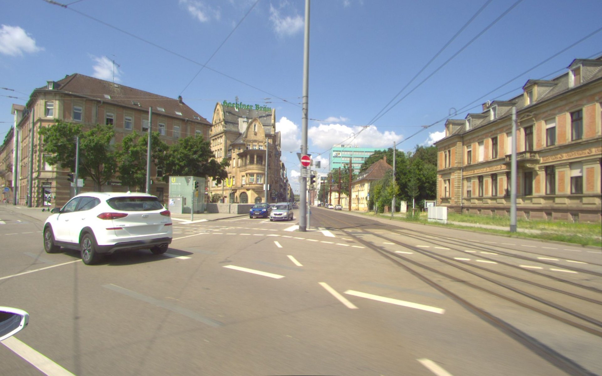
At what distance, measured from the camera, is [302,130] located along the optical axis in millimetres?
16291

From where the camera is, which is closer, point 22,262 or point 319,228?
point 22,262

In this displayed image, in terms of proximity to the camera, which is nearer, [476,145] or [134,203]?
[134,203]

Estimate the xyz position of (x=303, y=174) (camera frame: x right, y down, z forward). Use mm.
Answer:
(141, -947, 16158)

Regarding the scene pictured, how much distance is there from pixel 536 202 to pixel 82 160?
2007 inches

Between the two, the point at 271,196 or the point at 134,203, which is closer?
the point at 134,203

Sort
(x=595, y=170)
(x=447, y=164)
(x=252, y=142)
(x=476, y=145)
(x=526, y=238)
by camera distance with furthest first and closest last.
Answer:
(x=252, y=142) > (x=447, y=164) > (x=476, y=145) > (x=595, y=170) > (x=526, y=238)

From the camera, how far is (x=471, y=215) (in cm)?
3478

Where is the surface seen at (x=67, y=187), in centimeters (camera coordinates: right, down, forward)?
(-3260, -85, 4293)

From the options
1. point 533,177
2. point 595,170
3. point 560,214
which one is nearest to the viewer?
point 595,170

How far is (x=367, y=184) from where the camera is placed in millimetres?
74147

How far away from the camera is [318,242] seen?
11.5 m

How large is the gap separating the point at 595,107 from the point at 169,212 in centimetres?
3135

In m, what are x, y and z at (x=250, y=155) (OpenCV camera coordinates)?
(-11.82, -8.57, 71.70)

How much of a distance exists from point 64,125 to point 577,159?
165 feet

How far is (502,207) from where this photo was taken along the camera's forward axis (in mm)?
34112

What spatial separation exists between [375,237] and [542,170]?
24.2 metres

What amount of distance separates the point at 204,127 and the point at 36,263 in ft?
179

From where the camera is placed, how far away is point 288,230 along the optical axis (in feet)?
50.6

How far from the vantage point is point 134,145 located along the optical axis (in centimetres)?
4046

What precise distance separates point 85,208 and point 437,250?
1063 centimetres

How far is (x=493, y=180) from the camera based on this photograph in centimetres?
3628

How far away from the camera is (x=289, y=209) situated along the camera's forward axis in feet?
90.0
